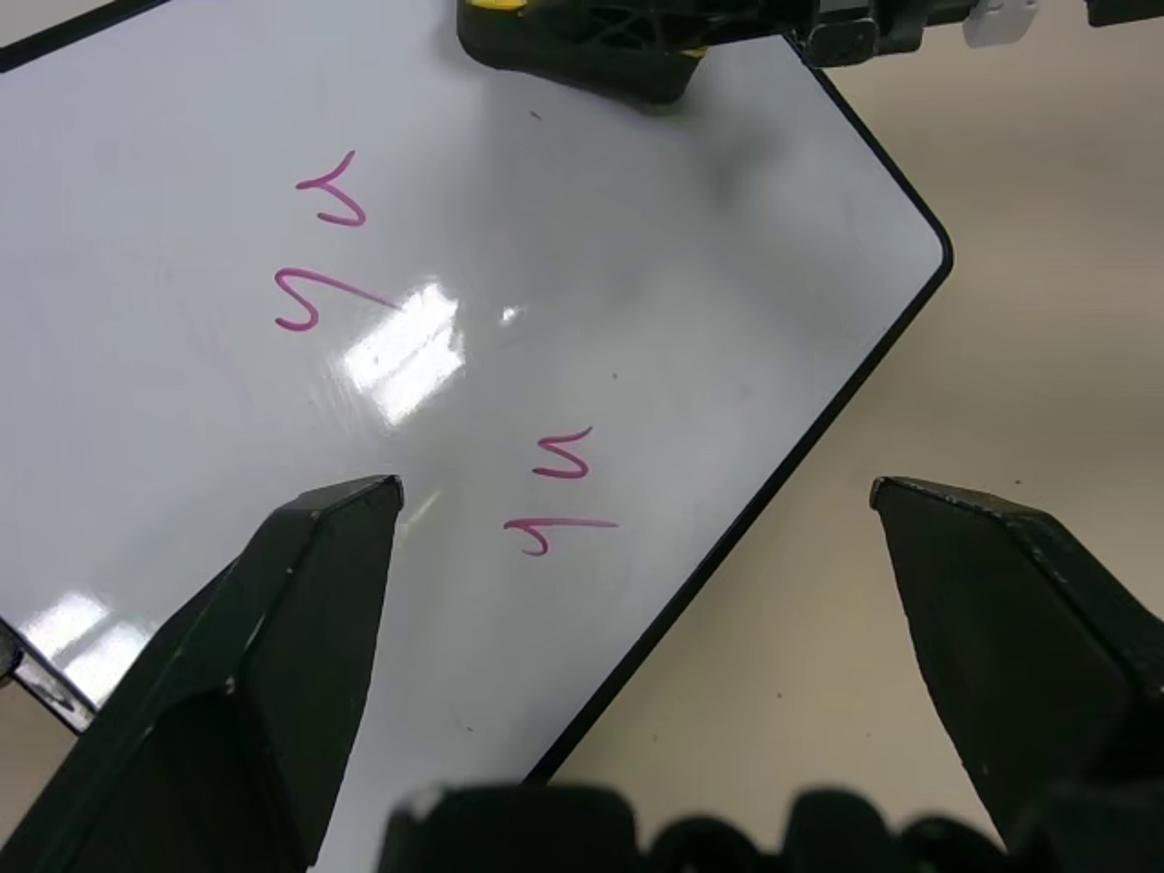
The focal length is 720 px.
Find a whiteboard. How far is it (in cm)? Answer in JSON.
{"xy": [535, 262], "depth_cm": 18.7}
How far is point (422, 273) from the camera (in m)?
0.175
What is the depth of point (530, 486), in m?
0.173
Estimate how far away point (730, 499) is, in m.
0.192
